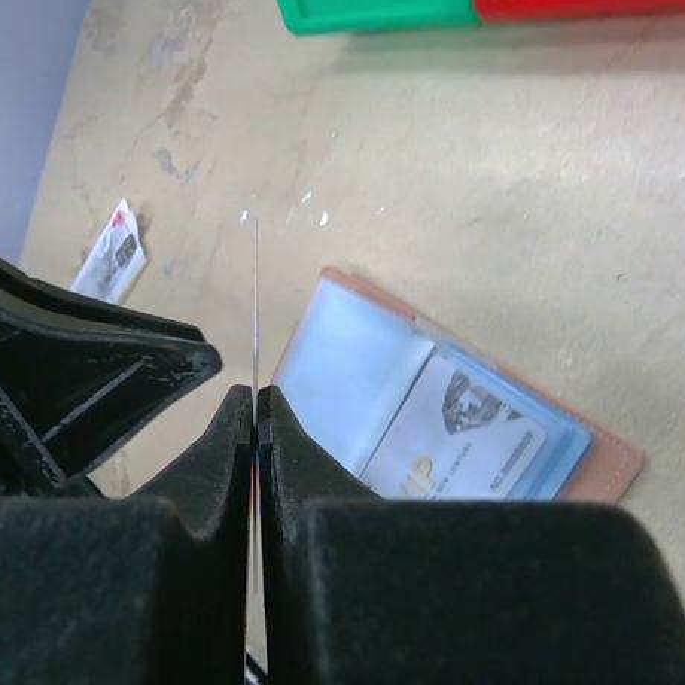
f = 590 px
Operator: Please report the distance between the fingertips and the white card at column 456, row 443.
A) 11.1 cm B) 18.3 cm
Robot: A
